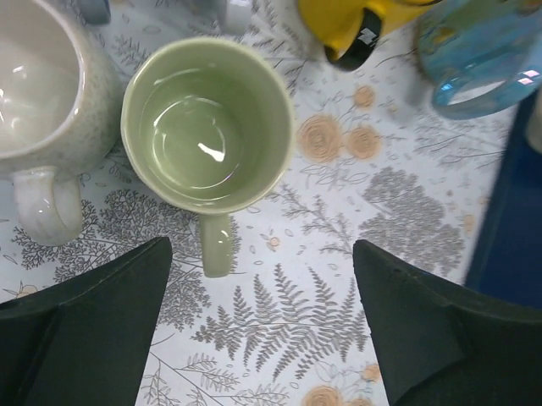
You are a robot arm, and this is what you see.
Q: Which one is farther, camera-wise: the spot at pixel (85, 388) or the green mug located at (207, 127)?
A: The green mug located at (207, 127).
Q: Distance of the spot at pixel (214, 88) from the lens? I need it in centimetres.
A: Approximately 21.8 centimeters.
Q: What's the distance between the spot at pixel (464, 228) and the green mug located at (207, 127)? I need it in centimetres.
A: Approximately 26.5 centimeters.
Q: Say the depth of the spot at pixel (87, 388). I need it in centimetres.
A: Approximately 8.3 centimeters.
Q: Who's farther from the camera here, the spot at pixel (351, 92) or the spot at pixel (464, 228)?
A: The spot at pixel (464, 228).
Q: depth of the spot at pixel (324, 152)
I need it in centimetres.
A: Approximately 27.8 centimeters.
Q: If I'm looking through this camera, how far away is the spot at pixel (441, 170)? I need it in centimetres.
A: Approximately 31.2 centimeters.
